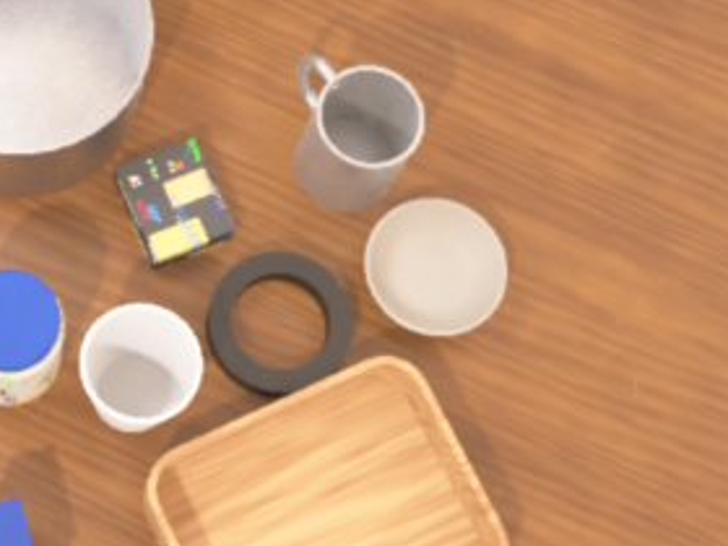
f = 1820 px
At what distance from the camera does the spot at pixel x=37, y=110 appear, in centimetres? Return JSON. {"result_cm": 143}
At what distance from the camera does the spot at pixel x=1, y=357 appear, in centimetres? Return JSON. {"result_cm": 126}
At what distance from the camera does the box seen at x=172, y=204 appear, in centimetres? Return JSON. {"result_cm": 140}
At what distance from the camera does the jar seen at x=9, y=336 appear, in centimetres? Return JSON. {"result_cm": 126}
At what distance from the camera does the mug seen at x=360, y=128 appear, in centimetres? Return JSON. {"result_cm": 147}
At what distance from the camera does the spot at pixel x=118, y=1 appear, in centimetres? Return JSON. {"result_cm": 142}
